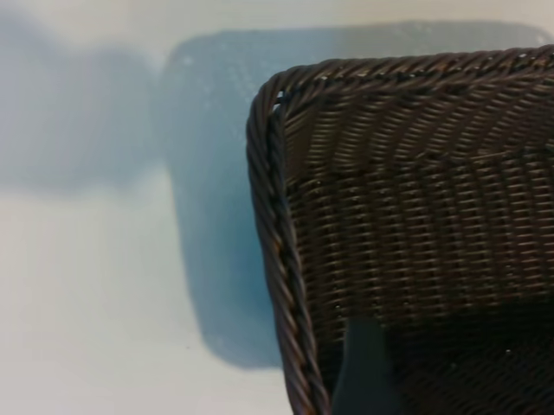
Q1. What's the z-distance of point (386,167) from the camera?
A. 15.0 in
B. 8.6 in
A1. B

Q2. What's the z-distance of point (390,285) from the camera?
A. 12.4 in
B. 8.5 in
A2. B

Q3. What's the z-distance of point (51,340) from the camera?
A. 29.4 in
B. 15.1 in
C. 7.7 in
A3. C

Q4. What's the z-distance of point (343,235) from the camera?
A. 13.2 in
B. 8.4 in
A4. B

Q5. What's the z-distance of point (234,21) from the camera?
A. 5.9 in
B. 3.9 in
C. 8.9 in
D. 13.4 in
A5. C

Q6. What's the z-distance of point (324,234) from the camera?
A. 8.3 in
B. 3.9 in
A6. A

